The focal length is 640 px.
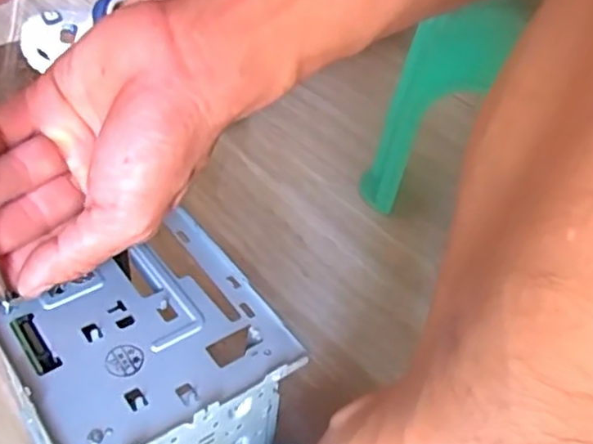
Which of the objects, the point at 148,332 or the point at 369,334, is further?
the point at 369,334

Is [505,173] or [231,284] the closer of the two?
[505,173]

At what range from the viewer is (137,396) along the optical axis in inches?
10.56

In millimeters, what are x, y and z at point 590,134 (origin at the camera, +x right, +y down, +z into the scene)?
(44, -13, 98)

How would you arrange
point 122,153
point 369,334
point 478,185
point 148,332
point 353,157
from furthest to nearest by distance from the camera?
point 353,157 → point 369,334 → point 148,332 → point 122,153 → point 478,185

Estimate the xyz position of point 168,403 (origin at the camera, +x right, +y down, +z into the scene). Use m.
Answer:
(-0.054, 0.077, 0.266)

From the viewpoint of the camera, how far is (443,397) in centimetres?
18.5

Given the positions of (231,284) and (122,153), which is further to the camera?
(231,284)

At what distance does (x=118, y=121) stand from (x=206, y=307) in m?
0.098

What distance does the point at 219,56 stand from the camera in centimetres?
26.3

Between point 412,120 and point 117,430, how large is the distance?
38.7 cm

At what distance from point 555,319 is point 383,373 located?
0.374 m

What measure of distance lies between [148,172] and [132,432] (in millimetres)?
106

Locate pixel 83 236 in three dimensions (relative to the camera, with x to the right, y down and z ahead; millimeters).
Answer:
(-91, 7, 275)

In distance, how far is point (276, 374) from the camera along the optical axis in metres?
0.275

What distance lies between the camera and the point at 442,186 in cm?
63.4

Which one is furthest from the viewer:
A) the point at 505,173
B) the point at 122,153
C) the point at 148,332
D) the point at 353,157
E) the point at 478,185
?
the point at 353,157

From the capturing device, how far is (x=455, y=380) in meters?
0.169

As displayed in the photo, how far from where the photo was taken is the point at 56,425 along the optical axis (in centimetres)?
25.4

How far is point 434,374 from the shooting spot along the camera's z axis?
0.194 meters

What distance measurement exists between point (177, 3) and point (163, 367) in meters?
0.154

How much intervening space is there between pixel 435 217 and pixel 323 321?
171mm

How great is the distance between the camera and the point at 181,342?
0.291 metres
